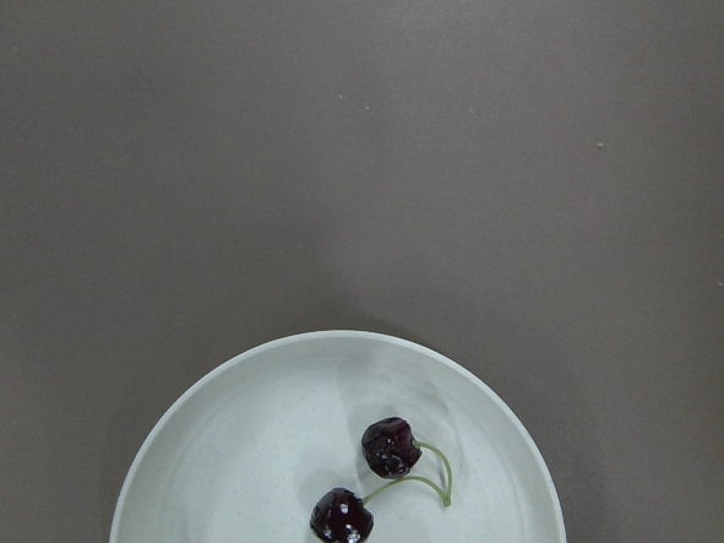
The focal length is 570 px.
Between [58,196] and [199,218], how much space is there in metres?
0.071

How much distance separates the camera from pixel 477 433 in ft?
0.866

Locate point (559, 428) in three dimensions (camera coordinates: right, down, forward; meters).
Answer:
(0.097, 0.077, 0.276)

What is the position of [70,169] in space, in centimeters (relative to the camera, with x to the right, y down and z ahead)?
(-14.5, -5.1, 28.6)

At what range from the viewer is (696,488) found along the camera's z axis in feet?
0.899

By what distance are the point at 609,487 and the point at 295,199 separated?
0.689 feet

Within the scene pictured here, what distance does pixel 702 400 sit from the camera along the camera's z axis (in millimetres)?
277

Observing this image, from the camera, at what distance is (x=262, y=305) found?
28.1 cm

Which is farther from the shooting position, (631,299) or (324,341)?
(631,299)

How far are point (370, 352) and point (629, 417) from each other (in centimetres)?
13.4

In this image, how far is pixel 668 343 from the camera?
11.01 inches

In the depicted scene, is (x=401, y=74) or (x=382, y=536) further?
(x=401, y=74)

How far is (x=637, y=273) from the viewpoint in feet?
0.926

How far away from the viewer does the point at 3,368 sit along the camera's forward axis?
0.279 meters

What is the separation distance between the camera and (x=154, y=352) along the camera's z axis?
27.9 cm

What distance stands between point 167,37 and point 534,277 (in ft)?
0.730

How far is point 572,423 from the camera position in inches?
10.89

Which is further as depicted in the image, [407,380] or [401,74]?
[401,74]

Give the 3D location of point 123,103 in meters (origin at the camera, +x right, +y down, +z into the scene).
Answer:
(-0.120, -0.085, 0.288)

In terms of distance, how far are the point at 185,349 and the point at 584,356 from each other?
0.647 ft

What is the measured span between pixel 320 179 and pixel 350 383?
0.334 feet
